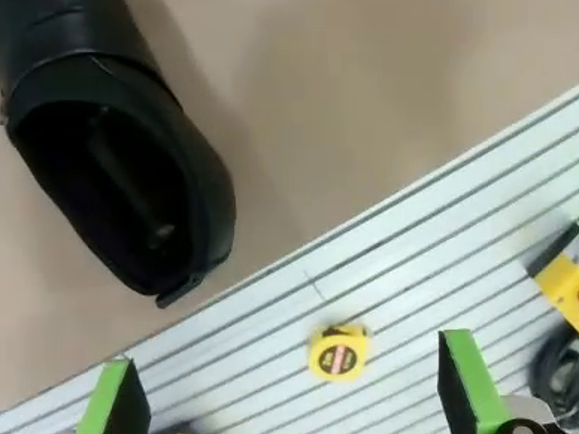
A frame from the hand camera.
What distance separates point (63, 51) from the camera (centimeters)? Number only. 19.8
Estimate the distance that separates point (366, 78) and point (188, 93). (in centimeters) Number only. 10.1
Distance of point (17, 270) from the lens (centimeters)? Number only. 33.9
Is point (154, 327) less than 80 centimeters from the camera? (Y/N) Y
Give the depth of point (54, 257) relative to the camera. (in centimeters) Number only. 33.6
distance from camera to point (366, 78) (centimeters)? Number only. 30.0
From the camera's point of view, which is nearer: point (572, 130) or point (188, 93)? point (188, 93)
